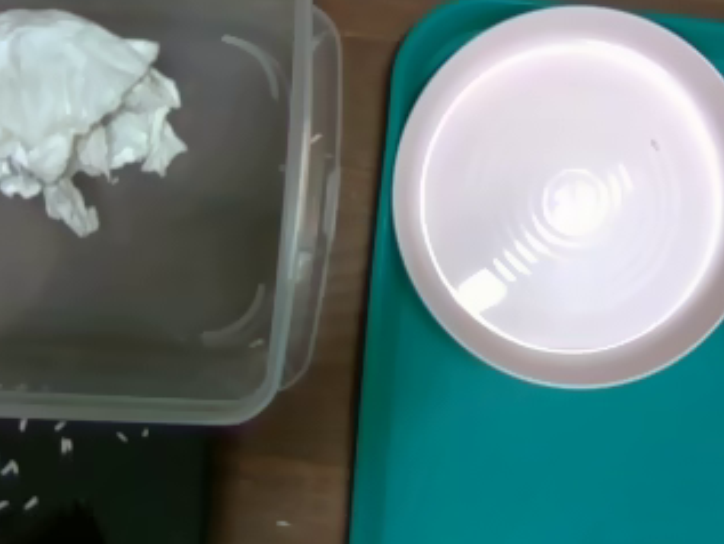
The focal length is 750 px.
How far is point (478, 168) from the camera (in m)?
0.374
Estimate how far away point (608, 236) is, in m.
0.384
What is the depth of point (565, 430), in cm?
38.4
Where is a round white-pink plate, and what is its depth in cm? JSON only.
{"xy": [578, 195], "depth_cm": 38.1}
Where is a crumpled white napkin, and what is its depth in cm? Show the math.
Position in the image: (55, 106)
Edges: (13, 196), (102, 28)
Apparent span = sqrt((102 - 13)^2 + (196 - 28)^2) = 190 px
Physical span ≈ 8.5 cm
Depth = focal length * physical span / apparent span = 750 * 8.5 / 190 = 33.6 cm
